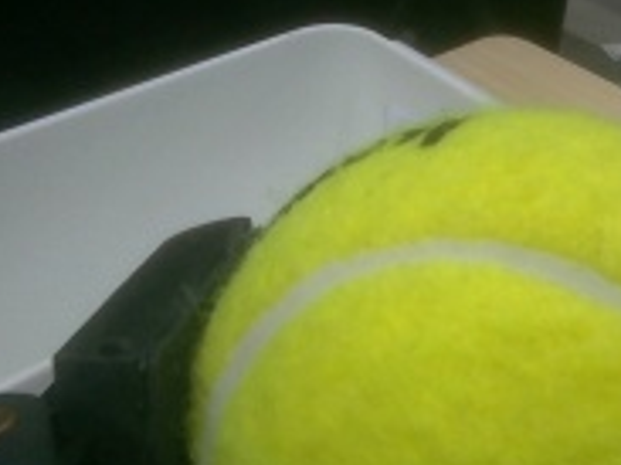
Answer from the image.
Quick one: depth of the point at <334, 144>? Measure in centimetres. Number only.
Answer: 30.0
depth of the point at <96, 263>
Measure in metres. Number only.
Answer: 0.267
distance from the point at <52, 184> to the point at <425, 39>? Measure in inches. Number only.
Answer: 53.9
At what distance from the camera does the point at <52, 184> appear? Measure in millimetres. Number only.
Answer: 245
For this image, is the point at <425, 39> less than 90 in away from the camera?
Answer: Yes.
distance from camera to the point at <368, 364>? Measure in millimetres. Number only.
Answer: 48
